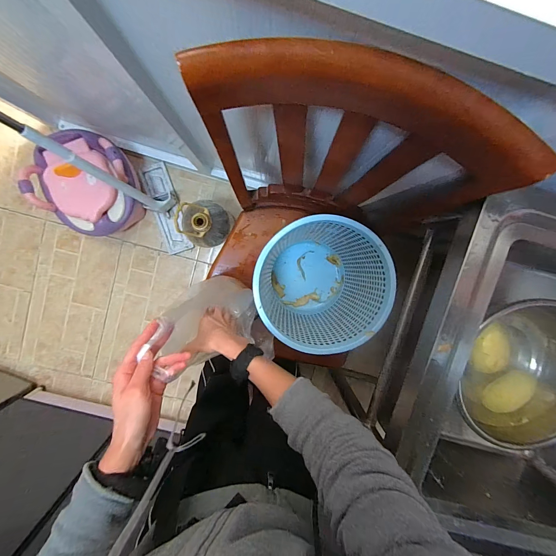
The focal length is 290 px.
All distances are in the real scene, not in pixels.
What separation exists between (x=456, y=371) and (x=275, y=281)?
454 mm

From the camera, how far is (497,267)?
444 millimetres

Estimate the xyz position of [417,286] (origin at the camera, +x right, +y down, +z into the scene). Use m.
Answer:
(0.322, 0.021, 0.668)

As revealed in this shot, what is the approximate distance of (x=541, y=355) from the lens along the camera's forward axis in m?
0.663

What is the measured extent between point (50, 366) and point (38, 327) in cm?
17.9

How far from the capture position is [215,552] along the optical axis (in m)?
0.227

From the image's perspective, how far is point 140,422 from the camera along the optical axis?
1.118 ft

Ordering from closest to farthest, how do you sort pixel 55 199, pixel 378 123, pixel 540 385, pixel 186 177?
1. pixel 378 123
2. pixel 540 385
3. pixel 55 199
4. pixel 186 177

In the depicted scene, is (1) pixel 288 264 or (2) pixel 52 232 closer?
(1) pixel 288 264

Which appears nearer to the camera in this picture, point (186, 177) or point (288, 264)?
point (288, 264)

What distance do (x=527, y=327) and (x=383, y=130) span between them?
1.942 ft

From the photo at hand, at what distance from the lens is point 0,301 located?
120.0 centimetres

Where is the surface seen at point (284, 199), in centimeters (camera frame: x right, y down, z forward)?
(1.6, -19.5, 71.5)

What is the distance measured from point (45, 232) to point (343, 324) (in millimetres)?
1218

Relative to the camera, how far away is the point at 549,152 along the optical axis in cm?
31.6

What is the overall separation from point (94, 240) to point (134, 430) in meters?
1.055

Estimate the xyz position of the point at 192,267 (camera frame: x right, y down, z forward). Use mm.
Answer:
(-353, -43, 1204)

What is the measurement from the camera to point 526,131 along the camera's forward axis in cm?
31.4

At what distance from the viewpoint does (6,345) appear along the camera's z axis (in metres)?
1.231

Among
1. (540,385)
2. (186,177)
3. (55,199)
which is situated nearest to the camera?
(540,385)

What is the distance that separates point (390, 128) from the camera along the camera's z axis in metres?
0.407

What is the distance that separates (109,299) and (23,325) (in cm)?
38.7
